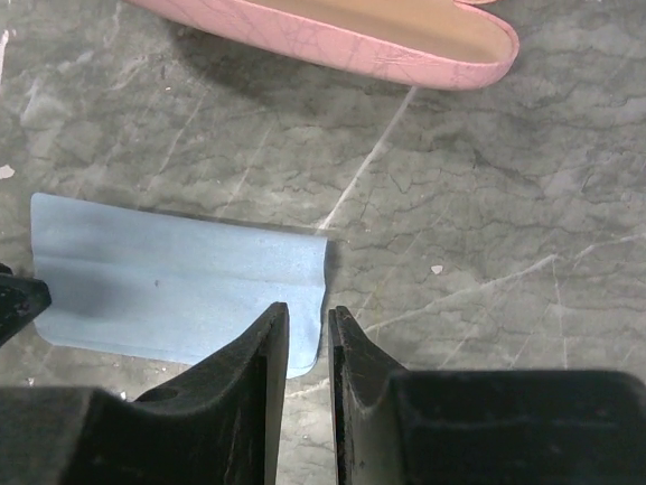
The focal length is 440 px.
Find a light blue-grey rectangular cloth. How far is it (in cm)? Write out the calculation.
Pixel: (146, 285)
Edges: (162, 359), (183, 218)
Apparent span = sqrt((183 - 162)^2 + (359 - 218)^2) = 143 px
Real span: about 6.5 cm
Distance = focal length * real span / apparent span = 440 * 6.5 / 143 = 20.0 cm
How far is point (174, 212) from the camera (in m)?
0.20
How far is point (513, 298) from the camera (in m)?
0.18
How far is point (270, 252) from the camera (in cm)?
19.0
